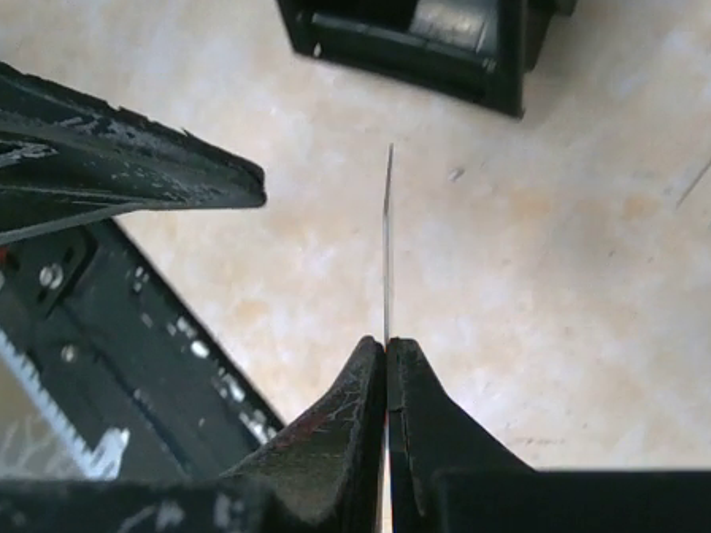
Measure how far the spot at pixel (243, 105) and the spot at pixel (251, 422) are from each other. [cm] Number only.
17.9
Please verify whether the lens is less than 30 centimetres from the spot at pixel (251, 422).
No
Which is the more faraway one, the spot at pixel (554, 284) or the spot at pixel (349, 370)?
spot at pixel (554, 284)
